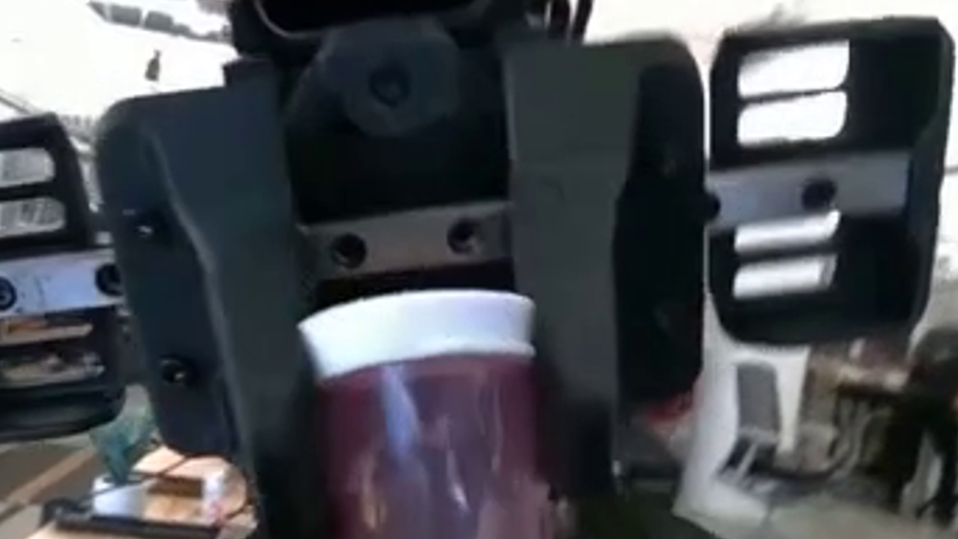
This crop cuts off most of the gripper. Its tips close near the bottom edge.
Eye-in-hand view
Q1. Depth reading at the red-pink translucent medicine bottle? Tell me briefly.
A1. About 10.5 cm.

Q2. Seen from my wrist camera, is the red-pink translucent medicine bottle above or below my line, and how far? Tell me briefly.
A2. Moving 2.2 cm up aligns it.

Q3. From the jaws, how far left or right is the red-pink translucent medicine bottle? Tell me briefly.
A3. From here, 0.8 cm to the left.

